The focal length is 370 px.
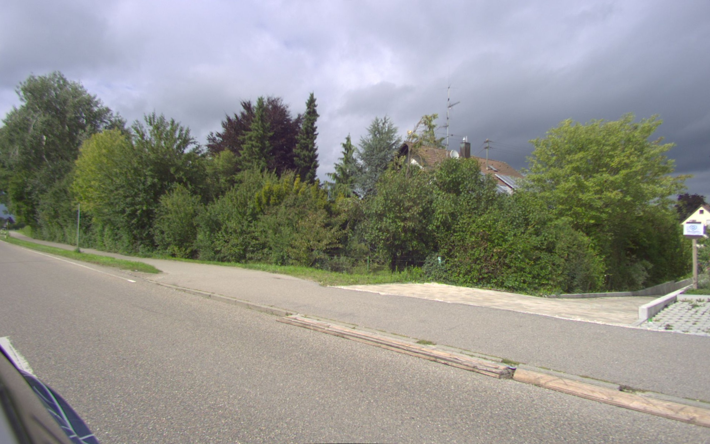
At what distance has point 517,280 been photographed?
1106 centimetres

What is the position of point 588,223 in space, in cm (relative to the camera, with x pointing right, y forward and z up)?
(906, 1398, -9)

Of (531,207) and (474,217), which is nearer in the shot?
(474,217)

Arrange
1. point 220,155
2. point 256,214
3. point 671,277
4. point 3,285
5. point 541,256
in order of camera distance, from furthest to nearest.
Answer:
point 220,155 → point 671,277 → point 256,214 → point 541,256 → point 3,285

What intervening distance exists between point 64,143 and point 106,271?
50001 mm

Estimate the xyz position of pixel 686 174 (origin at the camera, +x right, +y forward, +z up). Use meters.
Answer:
(15.12, 16.54, 2.00)

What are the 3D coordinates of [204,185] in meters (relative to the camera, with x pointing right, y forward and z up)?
(-11.18, 28.48, 2.66)

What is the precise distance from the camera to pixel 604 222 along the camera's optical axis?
47.0 ft

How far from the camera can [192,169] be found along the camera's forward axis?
27.5 metres

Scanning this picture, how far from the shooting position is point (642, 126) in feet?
46.4

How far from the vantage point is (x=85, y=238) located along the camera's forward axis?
35.5m

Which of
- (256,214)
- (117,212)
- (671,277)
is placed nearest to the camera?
(256,214)

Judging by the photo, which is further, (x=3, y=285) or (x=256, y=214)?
(x=256, y=214)

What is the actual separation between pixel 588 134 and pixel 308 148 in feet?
67.0

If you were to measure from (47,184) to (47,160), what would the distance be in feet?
16.5

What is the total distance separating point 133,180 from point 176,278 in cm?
1693

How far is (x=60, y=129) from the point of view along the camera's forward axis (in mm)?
46098

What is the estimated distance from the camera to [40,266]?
13.9 meters

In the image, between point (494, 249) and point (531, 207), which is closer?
point (494, 249)

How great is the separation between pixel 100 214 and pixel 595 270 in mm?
33537

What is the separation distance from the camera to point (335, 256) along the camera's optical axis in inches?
677

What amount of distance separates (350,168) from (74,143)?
145ft

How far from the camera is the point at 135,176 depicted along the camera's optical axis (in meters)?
24.7
